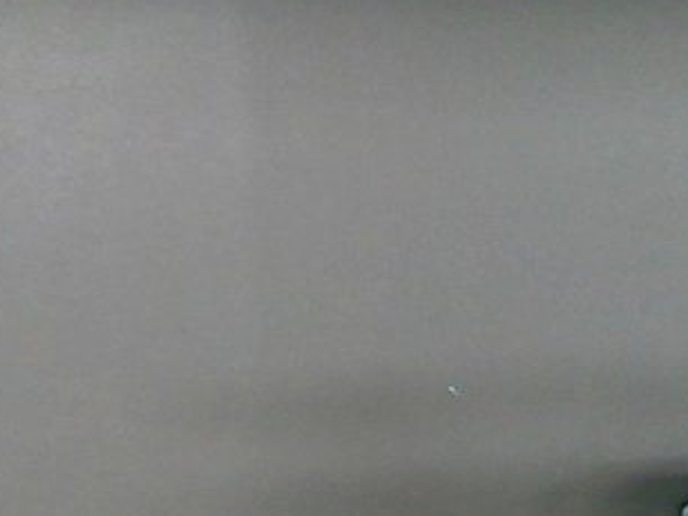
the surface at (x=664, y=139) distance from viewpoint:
61.9 cm.
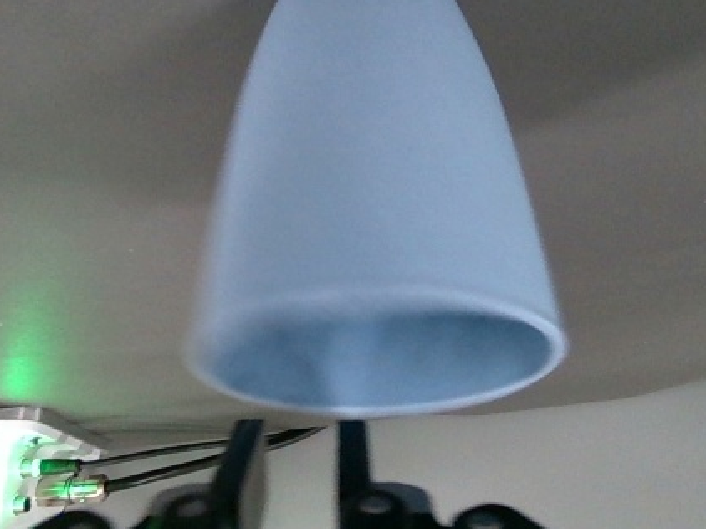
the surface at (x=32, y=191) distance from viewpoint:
25.0 cm.
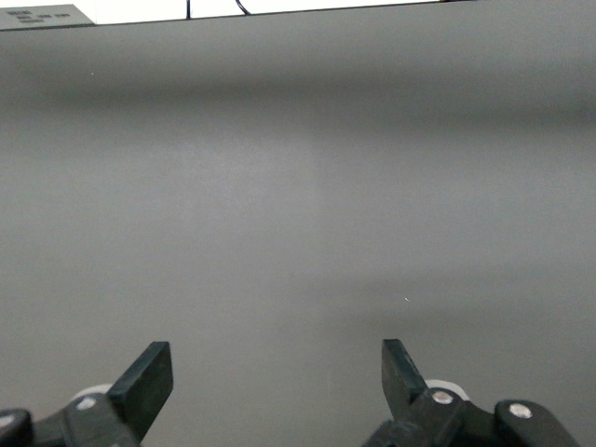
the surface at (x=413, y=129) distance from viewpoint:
57.4 cm.
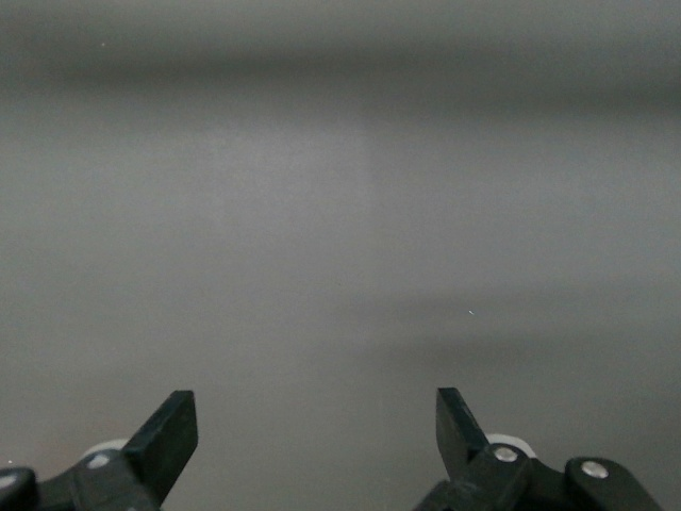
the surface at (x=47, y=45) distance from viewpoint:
55.3 cm.
